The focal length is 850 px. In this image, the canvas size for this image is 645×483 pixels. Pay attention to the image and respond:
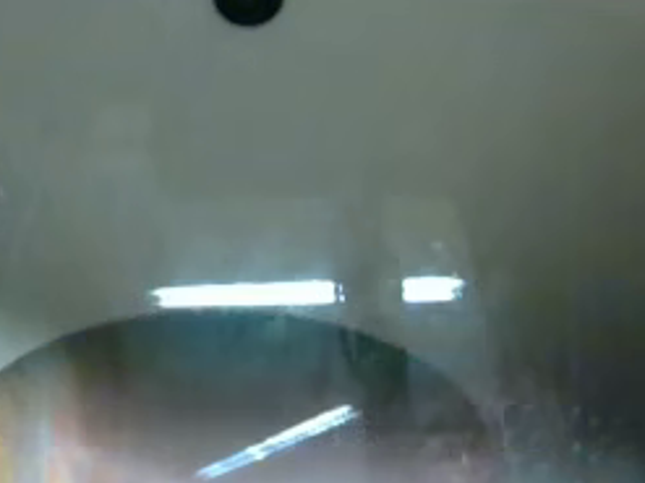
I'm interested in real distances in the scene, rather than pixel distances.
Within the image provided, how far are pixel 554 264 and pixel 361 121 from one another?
1.9 cm

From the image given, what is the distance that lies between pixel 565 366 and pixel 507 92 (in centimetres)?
2.7

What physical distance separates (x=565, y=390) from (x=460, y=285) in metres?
0.016

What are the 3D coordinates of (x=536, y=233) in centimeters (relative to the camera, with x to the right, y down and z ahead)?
(1.5, -0.1, 6.2)

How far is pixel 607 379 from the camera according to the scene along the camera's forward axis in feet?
0.237

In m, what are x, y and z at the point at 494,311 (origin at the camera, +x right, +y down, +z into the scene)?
(0.013, 0.005, 0.067)

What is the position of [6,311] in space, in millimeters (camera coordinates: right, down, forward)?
(-24, 5, 63)

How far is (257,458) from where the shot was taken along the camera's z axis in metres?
0.076

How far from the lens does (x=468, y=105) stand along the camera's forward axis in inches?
2.17

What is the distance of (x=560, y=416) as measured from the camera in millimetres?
75

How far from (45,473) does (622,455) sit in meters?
0.052

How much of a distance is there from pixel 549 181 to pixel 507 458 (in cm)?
3.0

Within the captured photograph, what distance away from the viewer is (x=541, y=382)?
72mm

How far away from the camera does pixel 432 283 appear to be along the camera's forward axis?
6.4cm

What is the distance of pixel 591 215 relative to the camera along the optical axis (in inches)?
2.43

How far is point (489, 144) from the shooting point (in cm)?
5.7

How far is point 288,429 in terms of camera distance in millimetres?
74
